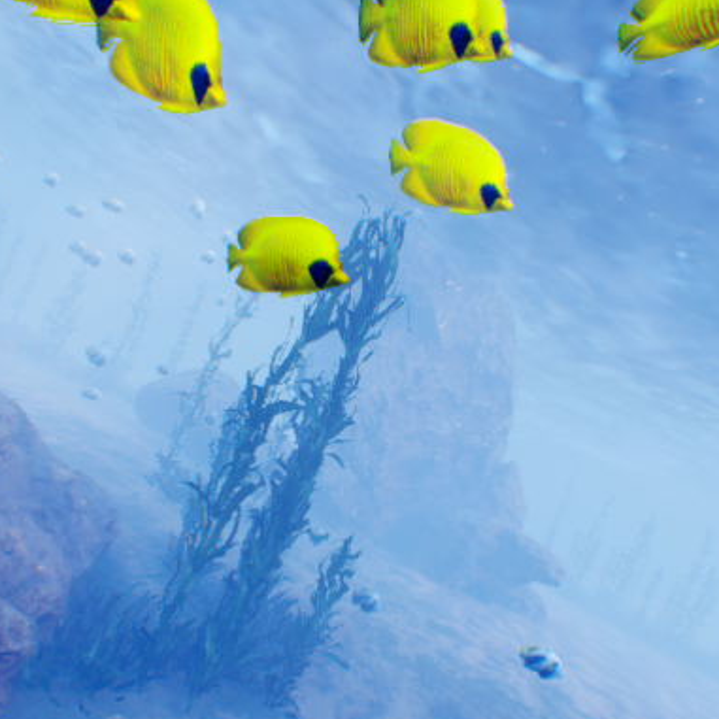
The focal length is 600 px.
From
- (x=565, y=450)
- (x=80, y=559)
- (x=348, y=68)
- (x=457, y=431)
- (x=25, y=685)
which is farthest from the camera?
(x=565, y=450)

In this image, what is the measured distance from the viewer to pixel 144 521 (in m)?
14.3

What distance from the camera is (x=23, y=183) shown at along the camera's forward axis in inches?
2602

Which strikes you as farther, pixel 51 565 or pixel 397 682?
pixel 397 682

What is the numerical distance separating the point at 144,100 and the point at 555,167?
18069 mm

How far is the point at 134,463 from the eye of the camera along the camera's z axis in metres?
19.9

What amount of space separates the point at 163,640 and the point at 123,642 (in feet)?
3.82

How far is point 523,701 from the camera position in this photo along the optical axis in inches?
518

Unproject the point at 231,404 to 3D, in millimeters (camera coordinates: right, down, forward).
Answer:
(-5389, 2045, 25564)

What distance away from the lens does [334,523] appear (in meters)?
24.1

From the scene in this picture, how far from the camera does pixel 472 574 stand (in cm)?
2282

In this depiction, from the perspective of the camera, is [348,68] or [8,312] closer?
[348,68]

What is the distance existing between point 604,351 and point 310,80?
19078mm

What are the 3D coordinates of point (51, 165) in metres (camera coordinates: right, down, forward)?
(-23.61, -14.57, 49.23)

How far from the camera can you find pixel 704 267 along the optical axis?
1796 cm

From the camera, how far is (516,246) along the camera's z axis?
900 inches

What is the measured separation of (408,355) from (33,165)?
4274 centimetres

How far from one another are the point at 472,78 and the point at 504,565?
1701 centimetres

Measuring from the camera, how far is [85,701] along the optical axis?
347 inches

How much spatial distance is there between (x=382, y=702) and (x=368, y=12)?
38.7 feet

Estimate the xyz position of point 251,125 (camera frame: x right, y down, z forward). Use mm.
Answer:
(-3972, -8530, 23835)

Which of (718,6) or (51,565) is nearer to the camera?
(718,6)

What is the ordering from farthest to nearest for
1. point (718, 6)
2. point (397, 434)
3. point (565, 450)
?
point (565, 450)
point (397, 434)
point (718, 6)
